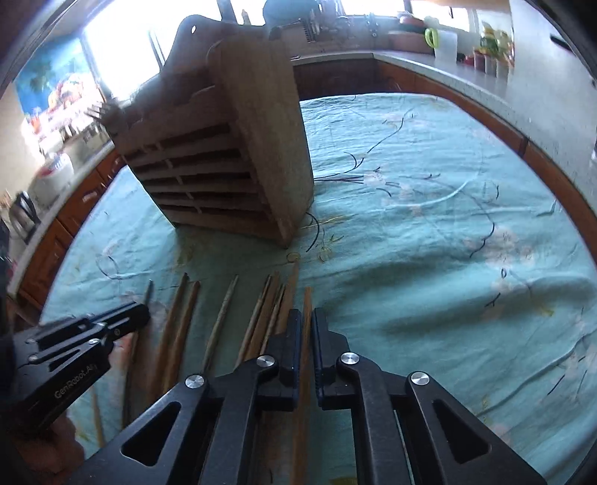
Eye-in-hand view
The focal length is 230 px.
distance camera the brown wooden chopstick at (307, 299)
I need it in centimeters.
13.5 cm
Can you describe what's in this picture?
A gripper is held over several thin wooden sticks on a blue patterned cloth, with a slatted wooden rack behind them and a kitchen counter in the background.
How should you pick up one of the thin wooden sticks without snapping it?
Grip it gently near its middle and lift it slowly without bending it.
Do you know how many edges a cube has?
A cube has twelve edges.
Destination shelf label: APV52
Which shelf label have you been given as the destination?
The destination shelf label is APV52.
